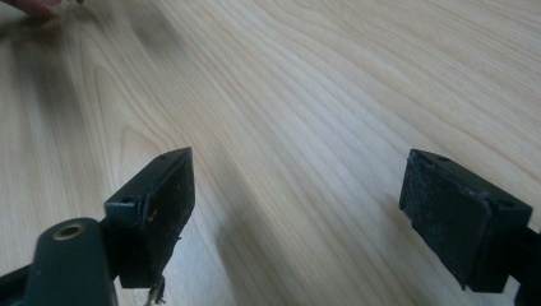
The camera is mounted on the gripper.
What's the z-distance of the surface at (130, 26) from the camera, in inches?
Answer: 7.5
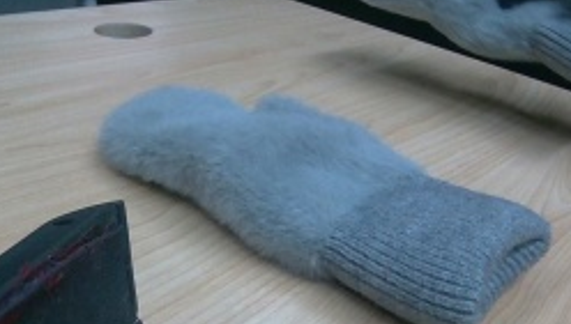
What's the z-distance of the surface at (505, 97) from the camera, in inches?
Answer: 16.3
